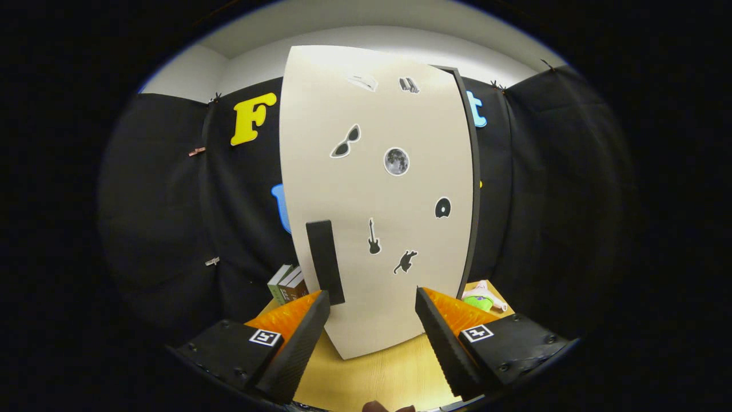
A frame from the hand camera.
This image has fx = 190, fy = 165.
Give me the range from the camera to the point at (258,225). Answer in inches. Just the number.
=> 31.0
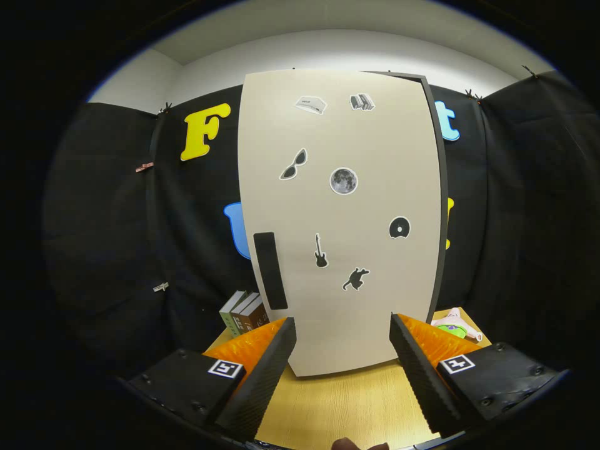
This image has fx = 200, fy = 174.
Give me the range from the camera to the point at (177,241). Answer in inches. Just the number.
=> 33.9
